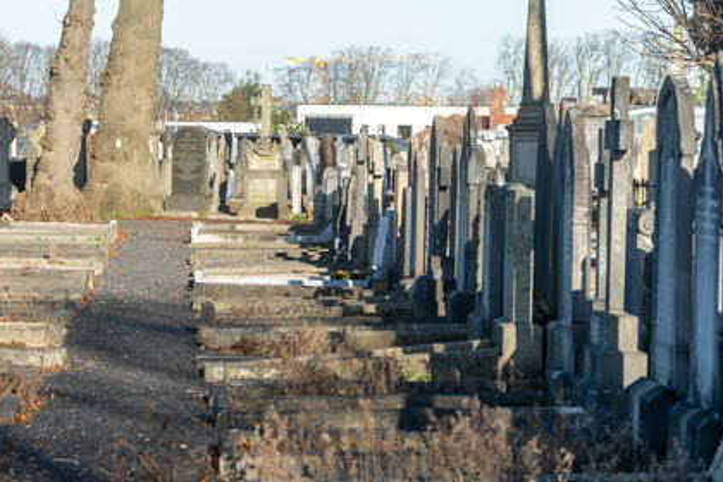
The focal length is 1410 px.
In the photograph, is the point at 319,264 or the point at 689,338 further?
the point at 319,264

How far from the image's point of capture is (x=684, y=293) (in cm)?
743

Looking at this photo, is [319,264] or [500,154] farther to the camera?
[500,154]

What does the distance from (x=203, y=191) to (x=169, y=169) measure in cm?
193

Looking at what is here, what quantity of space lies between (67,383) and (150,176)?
23154 millimetres

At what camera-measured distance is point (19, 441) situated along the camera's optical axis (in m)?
7.82

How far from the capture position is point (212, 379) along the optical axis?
9.99 meters

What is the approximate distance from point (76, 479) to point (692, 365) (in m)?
3.17

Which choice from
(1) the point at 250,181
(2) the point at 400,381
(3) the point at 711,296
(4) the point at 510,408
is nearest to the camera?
(3) the point at 711,296

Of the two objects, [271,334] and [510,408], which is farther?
[271,334]

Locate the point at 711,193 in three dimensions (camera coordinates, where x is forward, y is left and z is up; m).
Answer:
(6.94, -1.69, 0.23)

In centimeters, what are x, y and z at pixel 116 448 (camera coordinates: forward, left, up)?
(771, 136, -115)

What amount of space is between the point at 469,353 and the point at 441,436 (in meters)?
3.28

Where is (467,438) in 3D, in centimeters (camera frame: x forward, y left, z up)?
(685, -51, -96)

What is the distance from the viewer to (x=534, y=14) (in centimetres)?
2017

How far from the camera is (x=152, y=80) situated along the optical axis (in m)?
28.3

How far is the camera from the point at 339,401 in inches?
337

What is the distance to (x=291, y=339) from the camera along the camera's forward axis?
11.0 metres

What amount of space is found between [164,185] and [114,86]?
6149 mm

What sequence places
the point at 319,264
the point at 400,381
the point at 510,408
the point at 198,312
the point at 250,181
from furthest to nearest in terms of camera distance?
1. the point at 250,181
2. the point at 319,264
3. the point at 198,312
4. the point at 400,381
5. the point at 510,408

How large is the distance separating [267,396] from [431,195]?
6.04m

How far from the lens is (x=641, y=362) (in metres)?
8.18

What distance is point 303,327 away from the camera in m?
11.4
